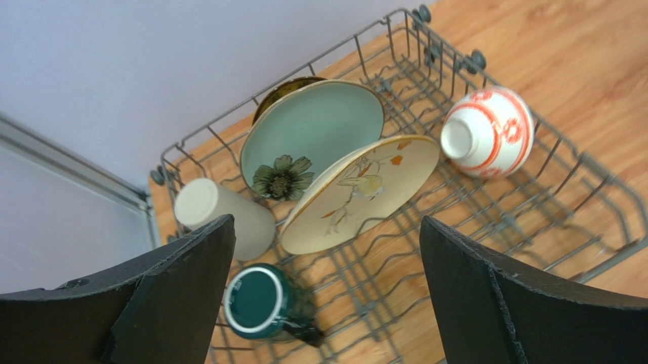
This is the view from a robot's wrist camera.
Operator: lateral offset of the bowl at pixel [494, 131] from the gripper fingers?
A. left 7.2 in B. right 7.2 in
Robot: B.
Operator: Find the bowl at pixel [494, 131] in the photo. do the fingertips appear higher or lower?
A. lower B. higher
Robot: A.
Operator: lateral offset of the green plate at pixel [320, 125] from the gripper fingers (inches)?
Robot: left 0.5 in
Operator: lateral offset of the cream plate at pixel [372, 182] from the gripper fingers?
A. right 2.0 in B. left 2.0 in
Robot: A.
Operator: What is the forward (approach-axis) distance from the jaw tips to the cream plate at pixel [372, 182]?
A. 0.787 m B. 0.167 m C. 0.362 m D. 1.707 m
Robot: B.
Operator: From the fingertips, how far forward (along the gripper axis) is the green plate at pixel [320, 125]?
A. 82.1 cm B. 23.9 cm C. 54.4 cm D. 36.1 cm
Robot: B.
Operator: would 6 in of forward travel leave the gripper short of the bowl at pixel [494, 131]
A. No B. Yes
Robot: B.
